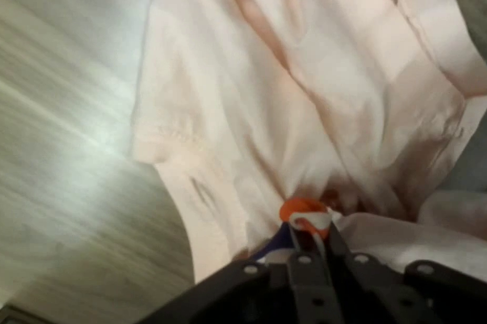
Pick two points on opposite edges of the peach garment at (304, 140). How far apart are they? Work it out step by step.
Real size ~ 16.2 cm
Opposite edges: (134, 140), (468, 140)
Size in the image = 468 - 134 = 334 px
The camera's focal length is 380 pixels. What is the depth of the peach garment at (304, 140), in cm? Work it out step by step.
Depth = focal length * real size / size in the image = 380 * 16.2 / 334 = 18.4 cm
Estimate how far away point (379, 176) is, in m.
0.188
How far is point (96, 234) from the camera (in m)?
0.253
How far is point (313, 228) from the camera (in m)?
0.157
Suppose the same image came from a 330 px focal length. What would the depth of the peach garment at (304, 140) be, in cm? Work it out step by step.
Depth = focal length * real size / size in the image = 330 * 16.2 / 334 = 16.0 cm
